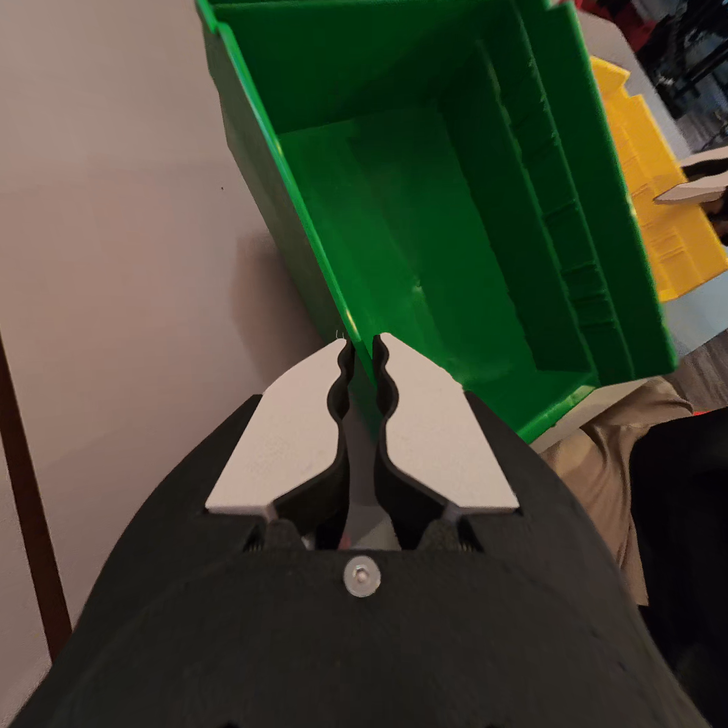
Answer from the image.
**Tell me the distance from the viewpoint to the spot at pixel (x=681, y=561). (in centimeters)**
27.1

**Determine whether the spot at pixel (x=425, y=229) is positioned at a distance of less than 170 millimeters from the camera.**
no

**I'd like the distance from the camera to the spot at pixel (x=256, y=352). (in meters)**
0.232

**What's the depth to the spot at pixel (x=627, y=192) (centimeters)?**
19.2

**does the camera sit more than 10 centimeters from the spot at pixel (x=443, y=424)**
no

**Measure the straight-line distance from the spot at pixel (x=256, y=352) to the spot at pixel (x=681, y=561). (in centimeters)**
40.9

